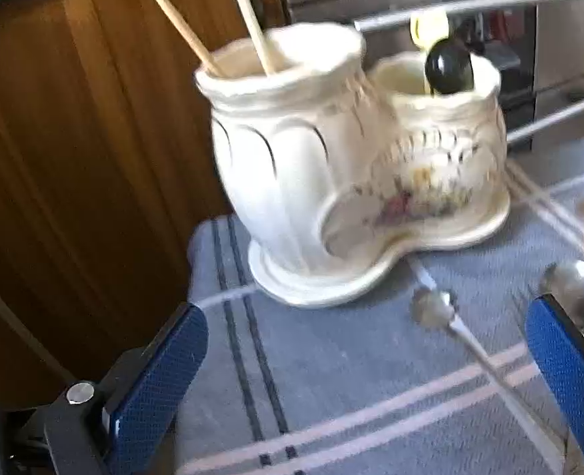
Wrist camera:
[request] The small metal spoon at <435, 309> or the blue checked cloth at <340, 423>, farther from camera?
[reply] It's the small metal spoon.
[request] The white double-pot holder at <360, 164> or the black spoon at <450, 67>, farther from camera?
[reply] It's the black spoon.
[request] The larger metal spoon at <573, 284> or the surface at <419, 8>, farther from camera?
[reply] It's the surface at <419, 8>.
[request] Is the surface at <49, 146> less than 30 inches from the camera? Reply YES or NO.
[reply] YES
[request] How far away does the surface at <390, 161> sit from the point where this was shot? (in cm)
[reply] I'd estimate 20.1 centimetres.
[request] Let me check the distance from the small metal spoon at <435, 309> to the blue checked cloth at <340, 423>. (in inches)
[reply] Around 3.6 inches.
